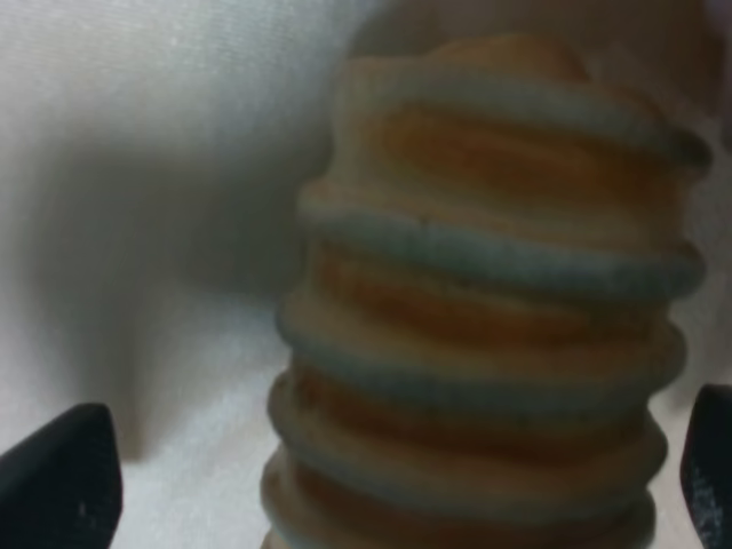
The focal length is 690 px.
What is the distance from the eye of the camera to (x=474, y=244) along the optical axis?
8.6 cm

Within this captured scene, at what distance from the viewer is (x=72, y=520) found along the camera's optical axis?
0.10 meters

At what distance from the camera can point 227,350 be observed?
126 mm

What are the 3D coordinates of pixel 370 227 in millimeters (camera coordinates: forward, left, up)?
(88, 0, 7)

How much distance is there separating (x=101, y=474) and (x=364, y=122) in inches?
2.63

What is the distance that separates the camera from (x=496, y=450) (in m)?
0.09

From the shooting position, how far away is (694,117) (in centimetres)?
11.9

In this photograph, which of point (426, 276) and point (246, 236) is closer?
point (426, 276)

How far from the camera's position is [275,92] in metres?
0.11

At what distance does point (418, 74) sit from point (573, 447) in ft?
0.17

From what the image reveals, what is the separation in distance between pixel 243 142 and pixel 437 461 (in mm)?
61

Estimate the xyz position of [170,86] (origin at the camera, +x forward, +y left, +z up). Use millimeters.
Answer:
(111, 32, 31)

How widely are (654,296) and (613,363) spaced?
0.033ft

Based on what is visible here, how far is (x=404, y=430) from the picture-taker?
0.09m

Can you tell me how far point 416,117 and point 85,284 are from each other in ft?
0.22

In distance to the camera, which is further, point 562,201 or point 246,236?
point 246,236

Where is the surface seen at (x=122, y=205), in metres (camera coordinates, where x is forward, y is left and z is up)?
(0.117, 0.042, 0.012)

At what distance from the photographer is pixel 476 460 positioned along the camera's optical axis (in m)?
0.09

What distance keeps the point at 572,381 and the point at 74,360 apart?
8.7cm

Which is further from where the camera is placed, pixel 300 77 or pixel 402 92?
pixel 300 77

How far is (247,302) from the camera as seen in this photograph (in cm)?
12.4
